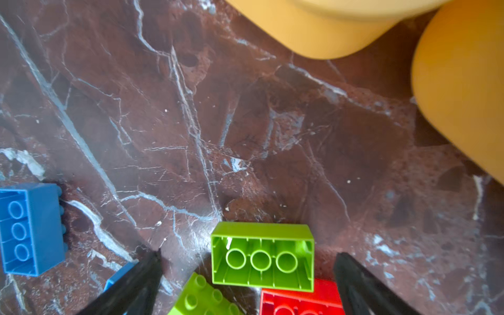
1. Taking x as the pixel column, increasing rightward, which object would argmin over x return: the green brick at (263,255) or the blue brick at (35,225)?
the blue brick
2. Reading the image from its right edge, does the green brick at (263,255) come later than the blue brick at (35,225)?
no
